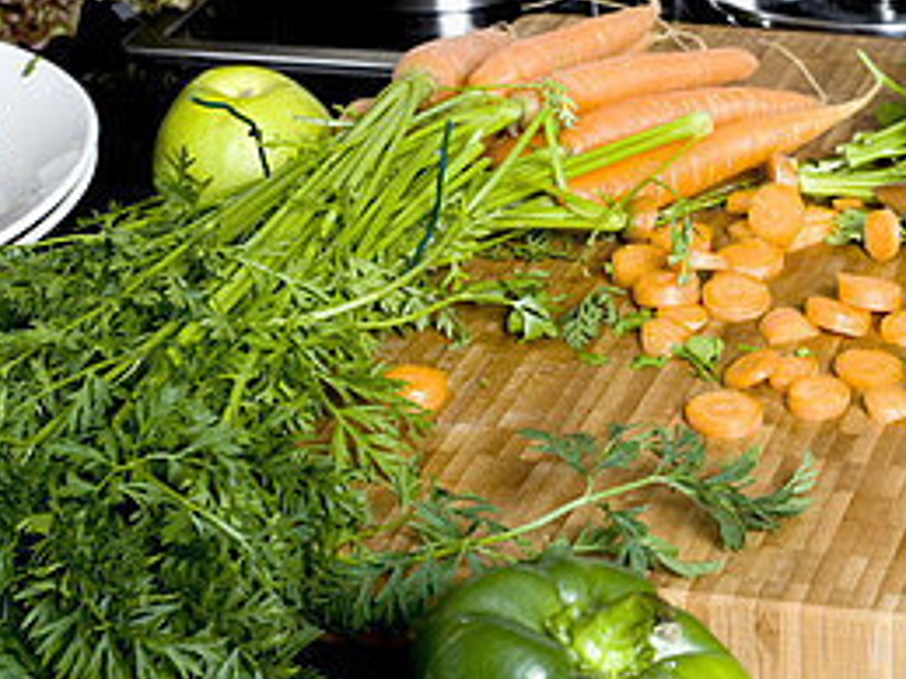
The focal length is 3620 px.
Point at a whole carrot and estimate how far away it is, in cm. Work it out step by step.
Pixel: (711, 155)
Endpoints: (578, 194), (865, 103)
Span in the image = sqrt((865 - 578)**2 + (194 - 103)**2) = 301 px
True span ~ 12.7 cm
Depth = focal length * true span / span in the image = 3620 * 12.7 / 301 = 152.7 cm
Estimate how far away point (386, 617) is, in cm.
122.6
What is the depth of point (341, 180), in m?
1.44
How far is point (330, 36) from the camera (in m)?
1.72
